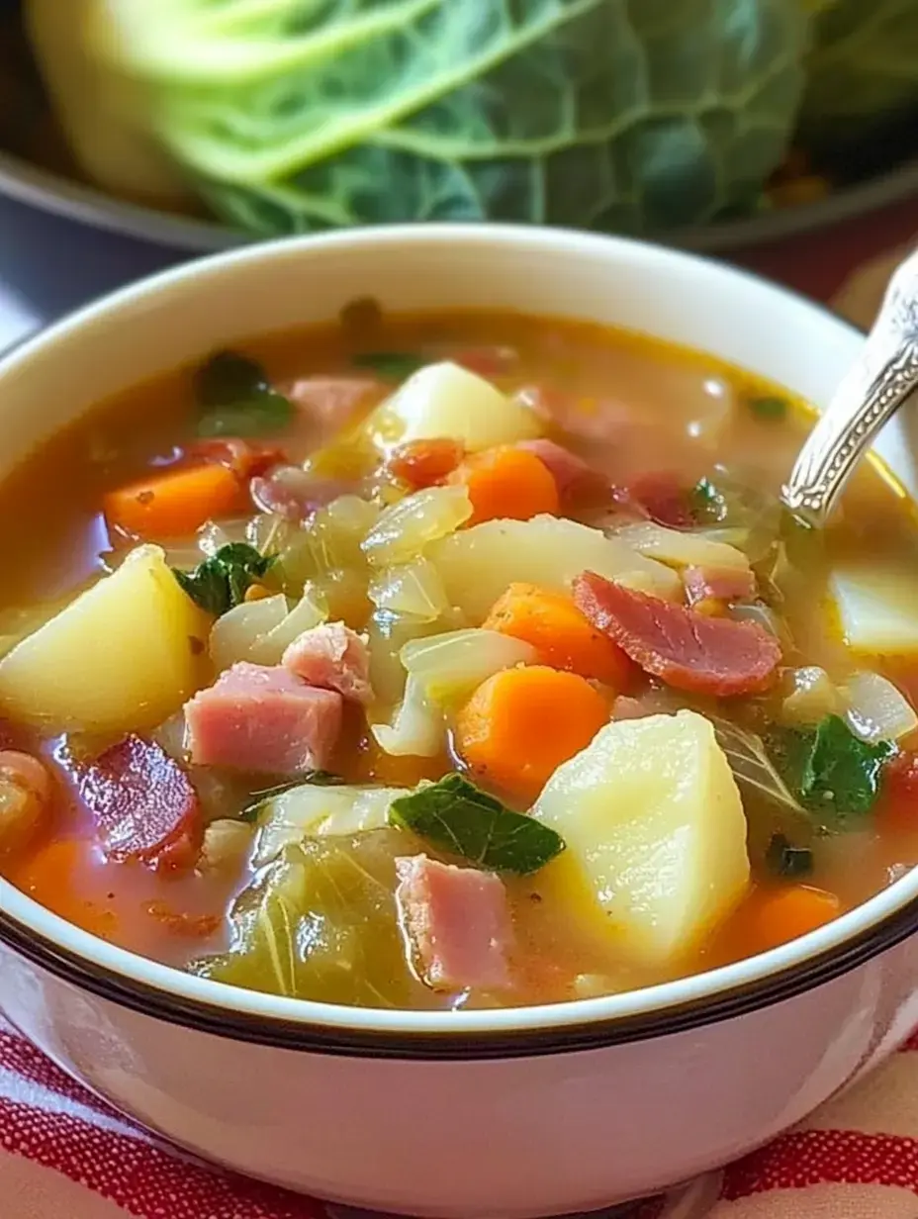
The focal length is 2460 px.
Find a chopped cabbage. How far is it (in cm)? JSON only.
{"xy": [321, 814], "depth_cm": 36.0}
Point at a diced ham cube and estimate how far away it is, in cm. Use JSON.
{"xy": [680, 640], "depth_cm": 38.1}
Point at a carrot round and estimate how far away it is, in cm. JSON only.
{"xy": [527, 725], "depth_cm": 37.0}
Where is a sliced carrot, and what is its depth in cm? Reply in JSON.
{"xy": [560, 634], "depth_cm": 38.1}
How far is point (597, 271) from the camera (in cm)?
45.6
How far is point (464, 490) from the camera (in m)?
0.406
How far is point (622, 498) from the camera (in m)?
0.427
